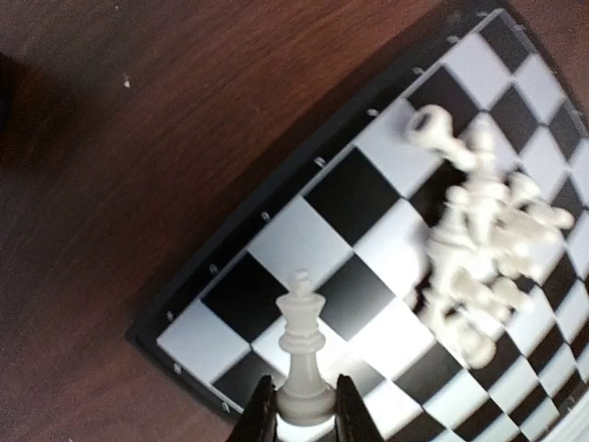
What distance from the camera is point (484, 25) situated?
0.399 ft

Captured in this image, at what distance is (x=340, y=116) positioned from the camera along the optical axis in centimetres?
12.4

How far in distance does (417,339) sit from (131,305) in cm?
14.7

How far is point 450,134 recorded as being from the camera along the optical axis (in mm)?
127

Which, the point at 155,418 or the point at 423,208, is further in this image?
the point at 155,418

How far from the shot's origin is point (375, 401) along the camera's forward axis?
0.464 ft

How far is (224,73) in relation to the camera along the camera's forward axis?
0.439ft

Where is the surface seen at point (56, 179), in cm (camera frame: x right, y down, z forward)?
(-13.6, -2.8, 13.3)

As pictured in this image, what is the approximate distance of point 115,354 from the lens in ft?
0.480

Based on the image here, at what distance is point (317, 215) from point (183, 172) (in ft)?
0.219

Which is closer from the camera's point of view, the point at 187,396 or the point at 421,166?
the point at 421,166

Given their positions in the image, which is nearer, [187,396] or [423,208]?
[423,208]

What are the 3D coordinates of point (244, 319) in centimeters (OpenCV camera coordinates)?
(-2.6, 4.0, 13.2)

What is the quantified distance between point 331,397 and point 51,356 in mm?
185

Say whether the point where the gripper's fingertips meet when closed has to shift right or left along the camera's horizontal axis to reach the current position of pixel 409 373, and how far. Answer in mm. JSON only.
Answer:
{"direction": "right", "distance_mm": 54}

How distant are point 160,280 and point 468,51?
0.194m

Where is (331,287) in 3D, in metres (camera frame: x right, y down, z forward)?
(0.013, 0.025, 0.132)

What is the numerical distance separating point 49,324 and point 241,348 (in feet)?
0.424

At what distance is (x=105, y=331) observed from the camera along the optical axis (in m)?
0.145

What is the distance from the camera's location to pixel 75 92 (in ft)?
0.421

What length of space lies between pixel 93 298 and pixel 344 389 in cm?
14.1

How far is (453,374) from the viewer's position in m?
0.142

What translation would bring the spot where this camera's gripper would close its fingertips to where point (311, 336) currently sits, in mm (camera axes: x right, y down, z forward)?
(1, -24, -12)

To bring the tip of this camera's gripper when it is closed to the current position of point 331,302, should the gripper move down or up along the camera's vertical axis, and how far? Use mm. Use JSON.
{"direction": "up", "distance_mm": 21}

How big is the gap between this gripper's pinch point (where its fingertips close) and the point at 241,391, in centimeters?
5.9
